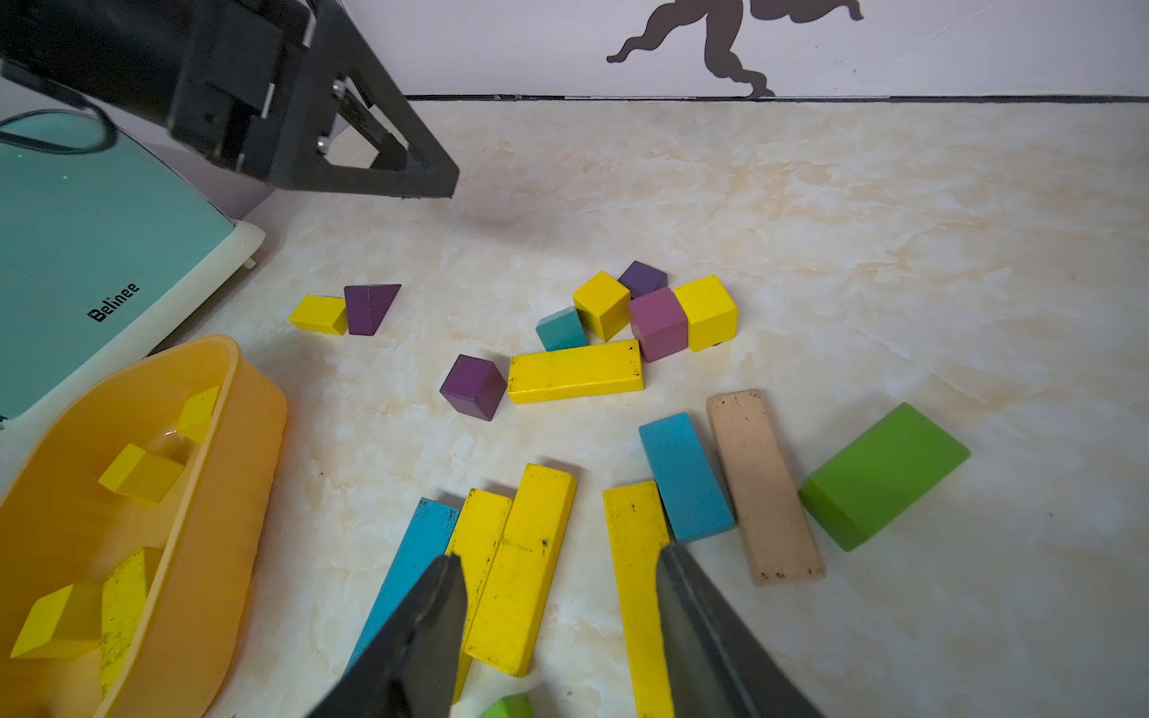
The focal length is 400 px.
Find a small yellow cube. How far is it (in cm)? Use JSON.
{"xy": [600, 297], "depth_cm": 27.9}
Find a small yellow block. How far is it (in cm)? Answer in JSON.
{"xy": [708, 305], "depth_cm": 25.2}
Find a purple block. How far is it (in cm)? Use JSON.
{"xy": [473, 387], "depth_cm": 26.3}
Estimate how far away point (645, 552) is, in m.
0.199
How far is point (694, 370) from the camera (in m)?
0.263
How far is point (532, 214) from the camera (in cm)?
40.0
